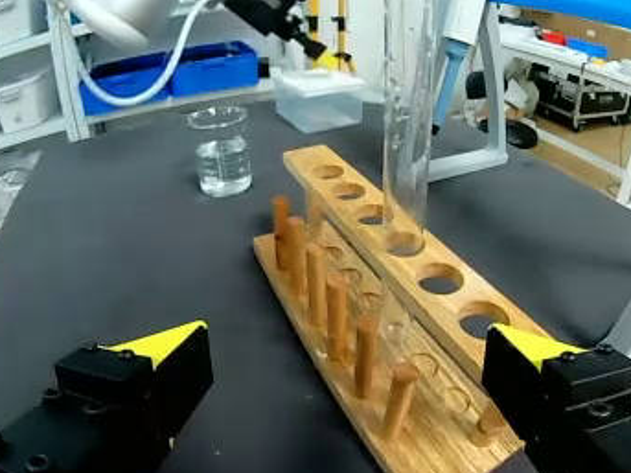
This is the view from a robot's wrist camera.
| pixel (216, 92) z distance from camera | 163.7 cm |
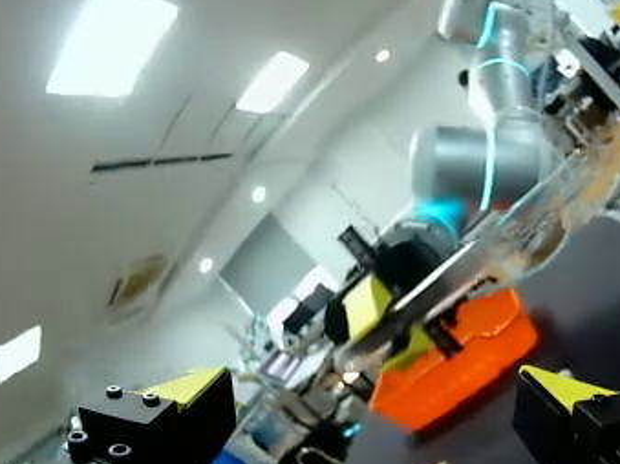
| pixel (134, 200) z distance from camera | 301.8 cm |
